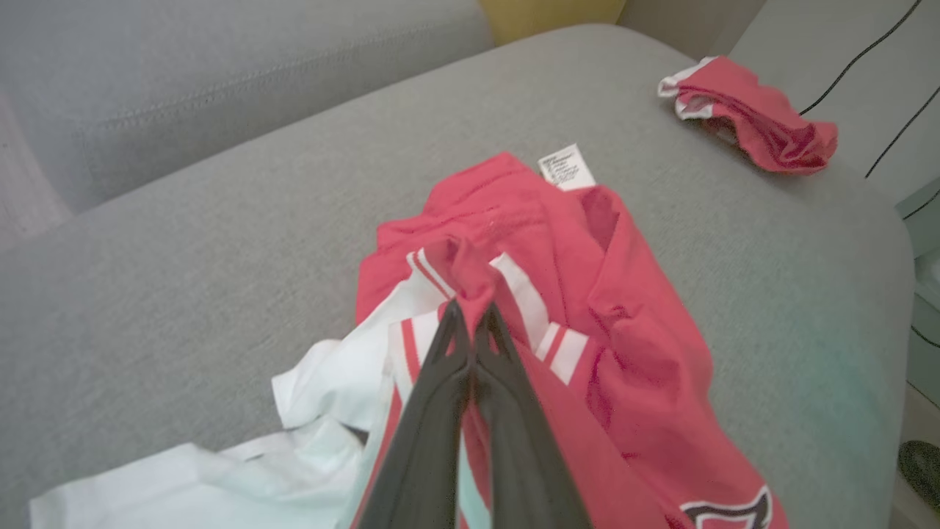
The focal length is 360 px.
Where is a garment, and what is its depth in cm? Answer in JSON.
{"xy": [745, 111], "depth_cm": 29.6}
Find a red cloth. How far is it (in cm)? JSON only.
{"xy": [497, 211], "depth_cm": 17.0}
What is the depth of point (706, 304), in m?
0.225
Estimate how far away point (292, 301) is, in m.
0.179
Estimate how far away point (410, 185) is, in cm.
23.4
